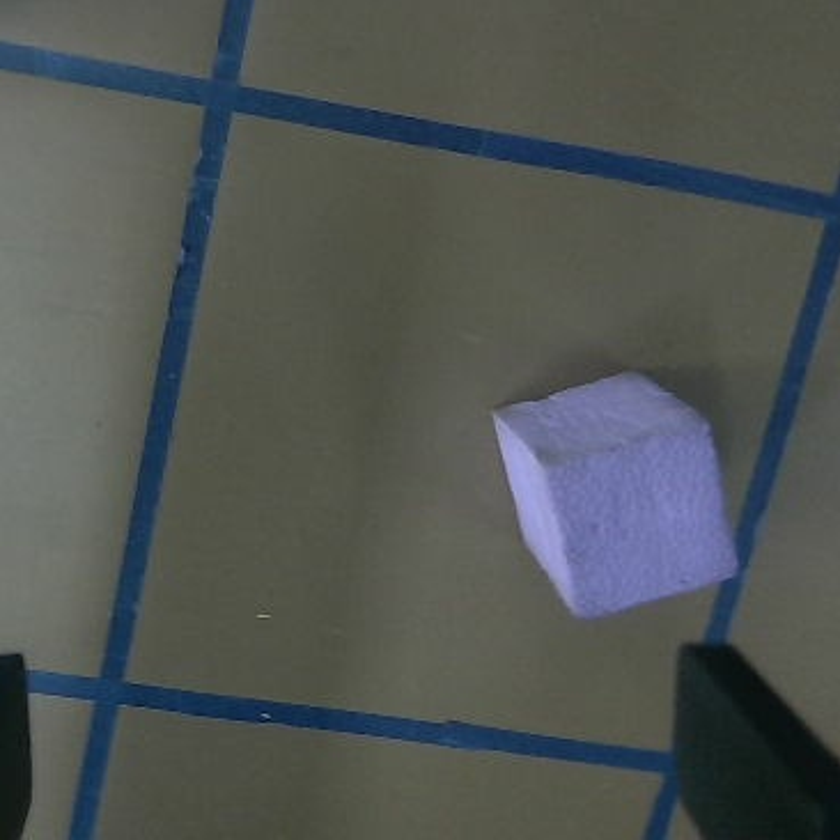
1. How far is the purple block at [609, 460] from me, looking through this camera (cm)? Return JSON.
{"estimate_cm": 35}
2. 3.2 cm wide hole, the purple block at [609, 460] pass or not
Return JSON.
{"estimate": false}
